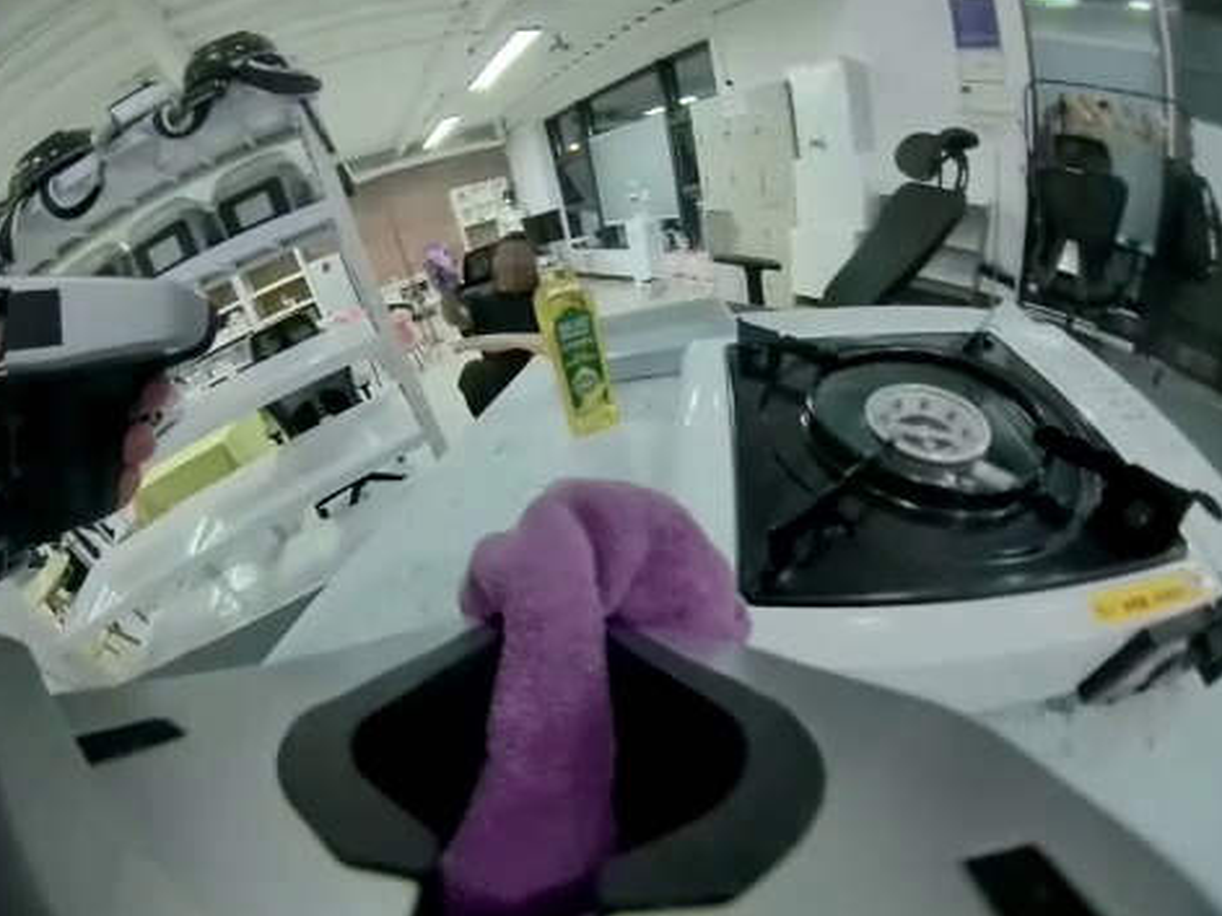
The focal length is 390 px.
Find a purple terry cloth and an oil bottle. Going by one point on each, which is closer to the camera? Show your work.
Purple terry cloth: at (587, 579), depth ~ 9.4 cm
Oil bottle: at (577, 356), depth ~ 34.3 cm
Comparison: 9.4 < 34.3
Answer: purple terry cloth
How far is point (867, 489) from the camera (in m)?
0.140
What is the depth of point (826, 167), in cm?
201.1
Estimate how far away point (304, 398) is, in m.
1.750
